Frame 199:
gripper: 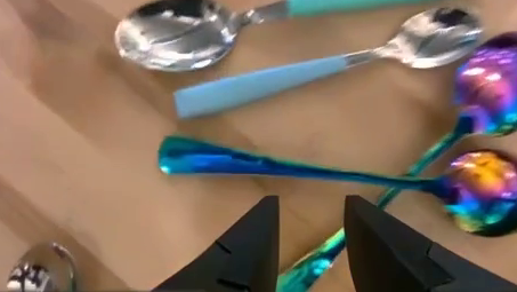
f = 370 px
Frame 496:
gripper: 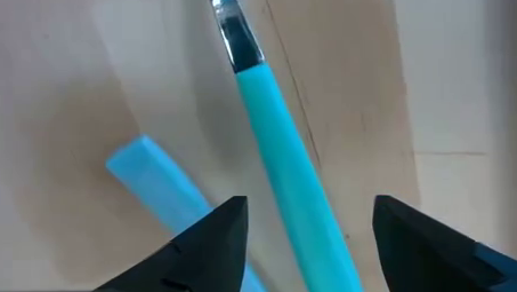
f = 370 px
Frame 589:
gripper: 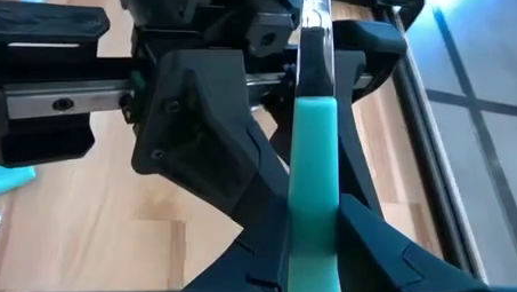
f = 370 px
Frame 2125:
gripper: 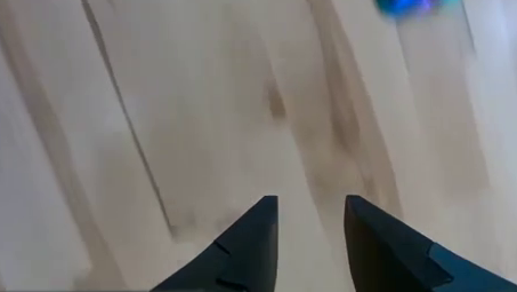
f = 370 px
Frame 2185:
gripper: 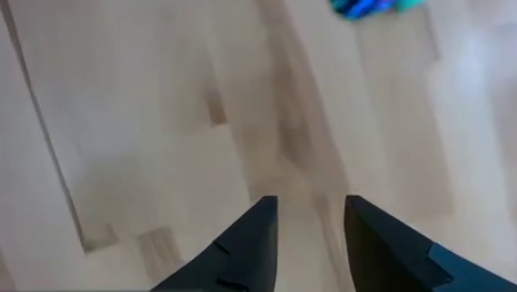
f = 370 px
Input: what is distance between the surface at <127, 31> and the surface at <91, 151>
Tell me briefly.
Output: Around 63 mm.
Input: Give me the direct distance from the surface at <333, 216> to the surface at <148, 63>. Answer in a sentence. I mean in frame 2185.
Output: It's about 134 mm.
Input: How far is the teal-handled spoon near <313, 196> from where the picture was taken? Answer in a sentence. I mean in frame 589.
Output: It's about 95 mm away.
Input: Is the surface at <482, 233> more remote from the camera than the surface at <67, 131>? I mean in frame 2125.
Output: Yep.
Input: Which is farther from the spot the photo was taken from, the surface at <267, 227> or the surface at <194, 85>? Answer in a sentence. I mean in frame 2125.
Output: It would be the surface at <194, 85>.
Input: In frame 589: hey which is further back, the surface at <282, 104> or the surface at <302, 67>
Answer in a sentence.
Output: It would be the surface at <282, 104>.
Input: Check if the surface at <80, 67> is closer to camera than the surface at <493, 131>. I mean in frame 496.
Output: Yep.
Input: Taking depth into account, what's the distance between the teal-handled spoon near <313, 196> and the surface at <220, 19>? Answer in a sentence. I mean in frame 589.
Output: It comes to 88 mm.
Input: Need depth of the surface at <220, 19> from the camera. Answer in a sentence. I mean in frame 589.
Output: The camera is 149 mm from the surface at <220, 19>.
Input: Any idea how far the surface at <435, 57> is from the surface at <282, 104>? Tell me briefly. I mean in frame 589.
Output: 2069 mm or so.
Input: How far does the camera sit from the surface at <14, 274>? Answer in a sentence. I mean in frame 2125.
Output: The depth is 202 mm.
